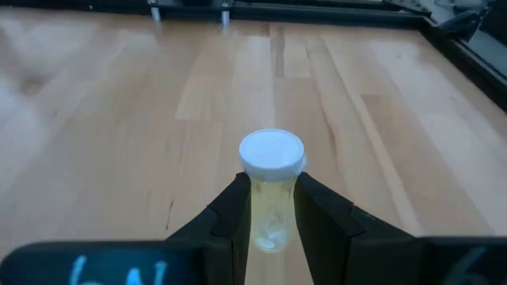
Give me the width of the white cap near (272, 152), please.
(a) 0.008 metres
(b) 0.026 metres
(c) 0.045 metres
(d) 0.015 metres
(b)
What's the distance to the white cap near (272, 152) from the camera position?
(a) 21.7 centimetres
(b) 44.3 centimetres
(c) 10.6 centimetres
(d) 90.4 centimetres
(c)
